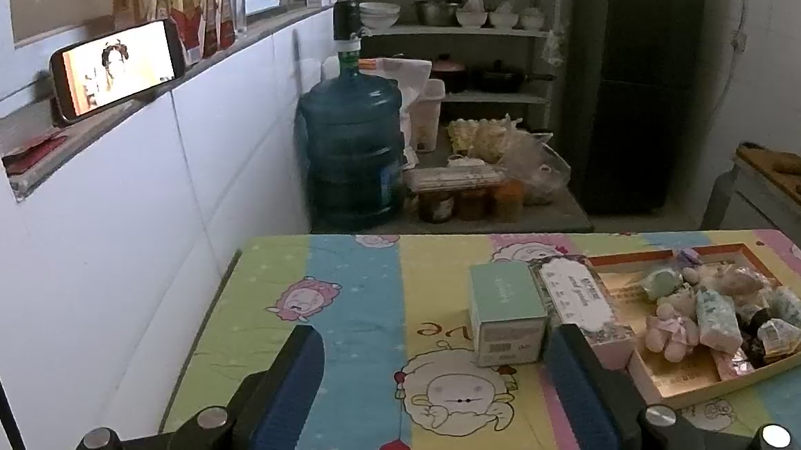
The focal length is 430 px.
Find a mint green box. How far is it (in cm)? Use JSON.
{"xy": [505, 309], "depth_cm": 39.1}
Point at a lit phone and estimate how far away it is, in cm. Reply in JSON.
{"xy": [118, 70], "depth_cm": 30.1}
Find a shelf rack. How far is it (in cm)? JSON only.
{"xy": [456, 30], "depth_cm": 183.7}
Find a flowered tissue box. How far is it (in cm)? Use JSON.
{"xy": [581, 302], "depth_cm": 40.8}
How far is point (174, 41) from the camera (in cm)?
35.0
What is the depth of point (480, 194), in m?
1.156
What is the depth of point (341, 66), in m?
0.998
